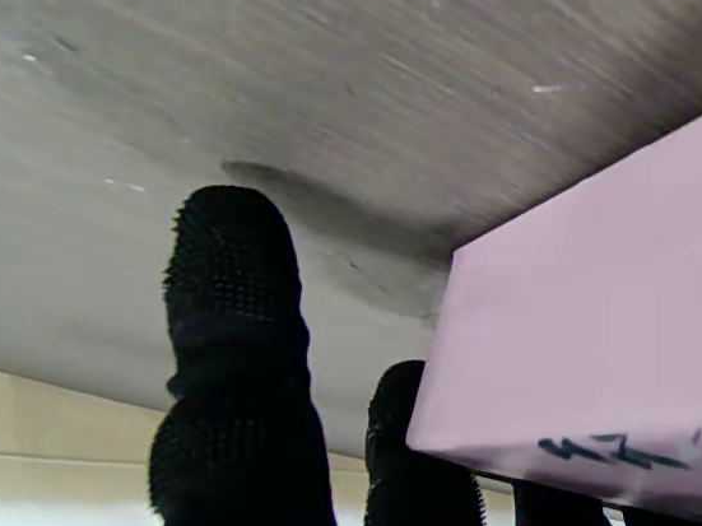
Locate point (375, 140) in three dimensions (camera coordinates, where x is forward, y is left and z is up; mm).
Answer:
(98, -4, 17)

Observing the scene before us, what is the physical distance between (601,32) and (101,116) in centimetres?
7.8

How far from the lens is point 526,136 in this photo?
0.085 m

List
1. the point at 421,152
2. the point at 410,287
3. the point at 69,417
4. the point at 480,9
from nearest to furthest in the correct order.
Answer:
1. the point at 480,9
2. the point at 421,152
3. the point at 410,287
4. the point at 69,417

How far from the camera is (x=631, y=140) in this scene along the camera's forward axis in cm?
7.9

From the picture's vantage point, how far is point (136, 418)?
1.609ft

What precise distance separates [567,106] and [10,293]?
217 mm

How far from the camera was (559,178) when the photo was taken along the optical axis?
91mm

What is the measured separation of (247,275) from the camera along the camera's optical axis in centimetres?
9.3

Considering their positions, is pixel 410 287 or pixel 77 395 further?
pixel 77 395

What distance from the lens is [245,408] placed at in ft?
0.292

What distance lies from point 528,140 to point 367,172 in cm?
2.9

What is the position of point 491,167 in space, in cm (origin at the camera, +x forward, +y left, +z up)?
(9.4, -1.9, 1.3)

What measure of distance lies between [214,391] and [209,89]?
39 millimetres

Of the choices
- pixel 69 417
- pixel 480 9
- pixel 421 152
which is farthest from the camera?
pixel 69 417

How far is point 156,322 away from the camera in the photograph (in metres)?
0.242

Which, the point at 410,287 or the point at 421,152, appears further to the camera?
the point at 410,287

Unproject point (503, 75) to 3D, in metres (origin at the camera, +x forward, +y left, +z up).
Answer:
(0.076, -0.017, 0.021)

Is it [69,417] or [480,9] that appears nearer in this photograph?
[480,9]

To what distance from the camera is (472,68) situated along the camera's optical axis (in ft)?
0.253

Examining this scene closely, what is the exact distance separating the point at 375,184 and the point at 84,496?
425 millimetres

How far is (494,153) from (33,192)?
0.102 metres

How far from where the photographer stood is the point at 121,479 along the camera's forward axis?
0.480 meters
